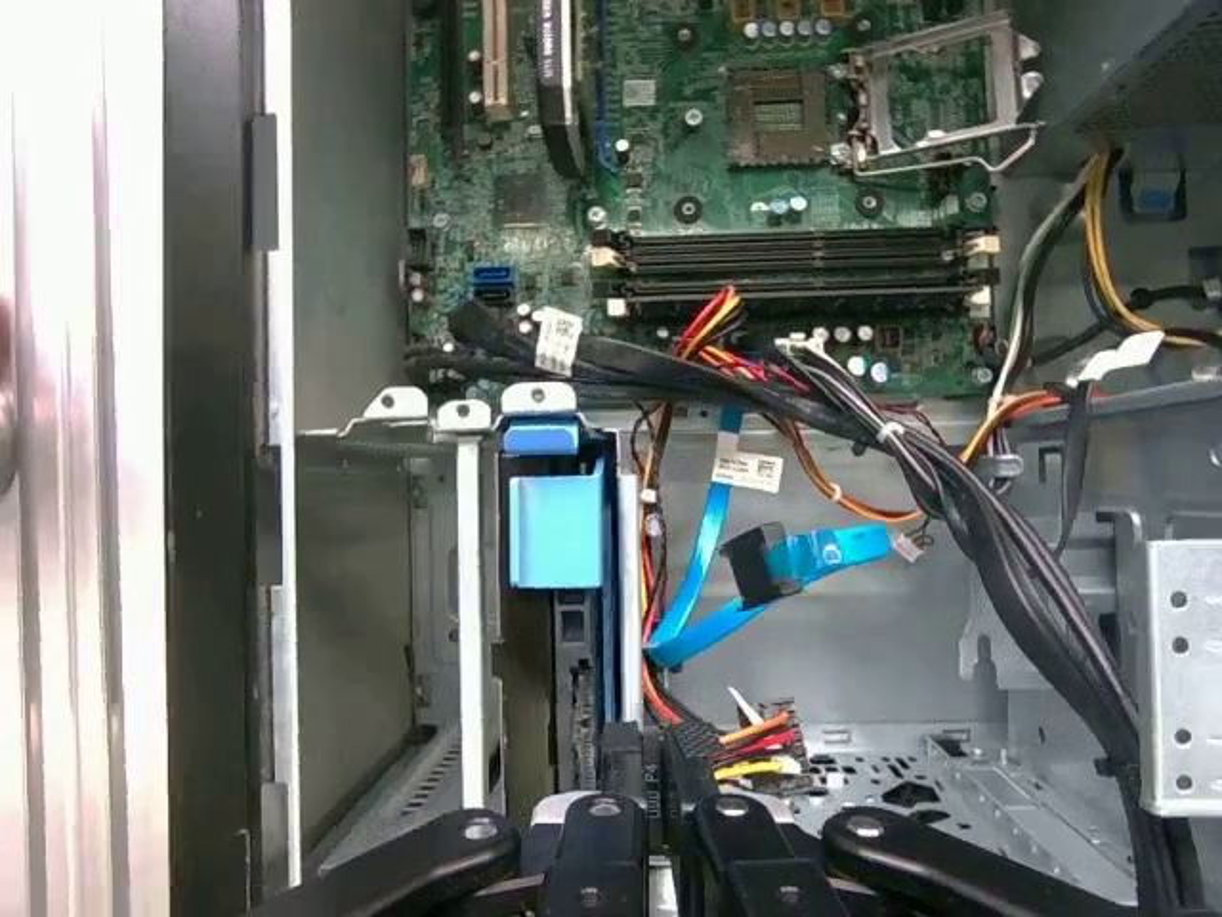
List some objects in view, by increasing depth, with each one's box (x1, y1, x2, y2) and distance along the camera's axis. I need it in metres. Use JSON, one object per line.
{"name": "silver metal bracket", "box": [1132, 539, 1222, 818], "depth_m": 0.165}
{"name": "silver metal bracket", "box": [500, 382, 577, 418], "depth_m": 0.178}
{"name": "silver metal bracket", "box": [435, 399, 493, 437], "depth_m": 0.179}
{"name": "silver metal bracket", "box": [363, 386, 430, 422], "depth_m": 0.180}
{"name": "black cable bundle", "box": [451, 304, 1201, 915], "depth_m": 0.210}
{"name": "black cable bundle", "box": [1054, 382, 1096, 558], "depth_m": 0.235}
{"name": "silver metal bracket", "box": [926, 737, 1132, 904], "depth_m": 0.238}
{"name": "silver metal bracket", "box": [317, 724, 460, 875], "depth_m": 0.247}
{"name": "silver metal bracket", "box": [976, 453, 1025, 480], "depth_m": 0.279}
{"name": "black memory slot", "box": [611, 279, 974, 321], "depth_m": 0.290}
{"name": "silver metal bracket", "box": [838, 11, 1043, 176], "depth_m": 0.308}
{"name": "green motherboard", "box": [403, 0, 995, 397], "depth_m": 0.318}
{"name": "black memory slot", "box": [439, 0, 466, 162], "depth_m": 0.320}

